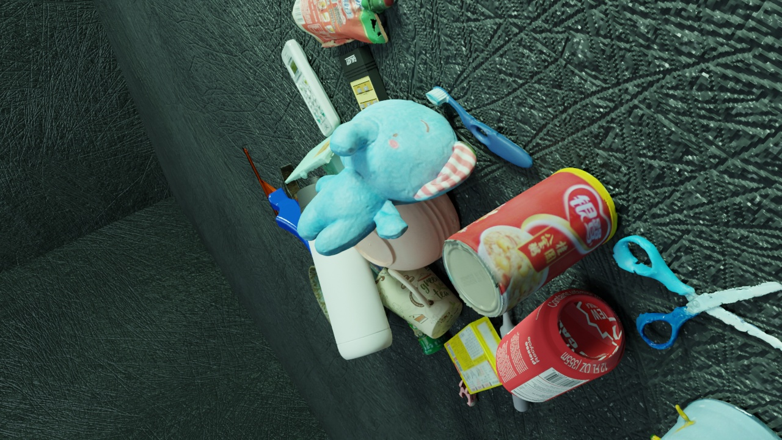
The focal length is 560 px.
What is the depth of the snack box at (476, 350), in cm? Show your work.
Edges: (468, 324), (500, 385)
Actual size across the line of sight ≈ 8.6 cm
Size in pixels = √((500 - 468)² + (385 - 324)²) = 69 px
Distance = focal length · actual size / size in pixels = 560 · 8.6 / 69 = 69.8 cm
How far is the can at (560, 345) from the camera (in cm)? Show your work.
Edges: (498, 376), (618, 316)
Actual size across the line of sight ≈ 12.2 cm
Size in pixels = √((618 - 498)² + (376 - 316)²) = 134 px
Distance = focal length · actual size / size in pixels = 560 · 12.2 / 134 = 51.0 cm
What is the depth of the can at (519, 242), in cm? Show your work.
Edges: (454, 288), (608, 191)
Actual size across the line of sight ≈ 13.6 cm
Size in pixels = √((608 - 454)² + (288 - 191)²) = 182 px
Distance = focal length · actual size / size in pixels = 560 · 13.6 / 182 = 41.8 cm
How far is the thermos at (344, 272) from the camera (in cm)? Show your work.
Edges: (316, 184), (366, 355)
Actual size across the line of sight ≈ 23.0 cm
Size in pixels = √((366 - 316)² + (355 - 184)²) = 178 px
Distance = focal length · actual size / size in pixels = 560 · 23.0 / 178 = 72.4 cm
